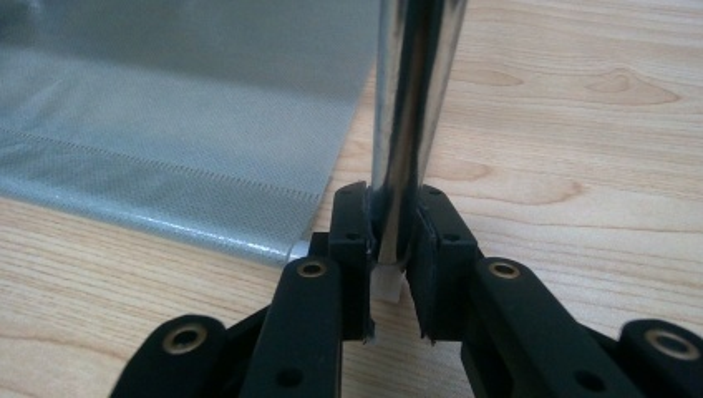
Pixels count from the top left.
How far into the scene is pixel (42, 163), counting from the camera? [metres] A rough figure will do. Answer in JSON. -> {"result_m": 0.15}
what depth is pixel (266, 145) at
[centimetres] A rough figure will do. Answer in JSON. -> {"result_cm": 15}
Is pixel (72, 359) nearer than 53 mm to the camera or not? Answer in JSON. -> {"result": false}
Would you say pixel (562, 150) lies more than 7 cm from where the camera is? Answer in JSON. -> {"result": true}
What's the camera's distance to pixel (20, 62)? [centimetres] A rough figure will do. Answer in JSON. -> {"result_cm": 18}
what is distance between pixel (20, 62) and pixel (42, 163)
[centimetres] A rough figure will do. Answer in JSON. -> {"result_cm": 8}
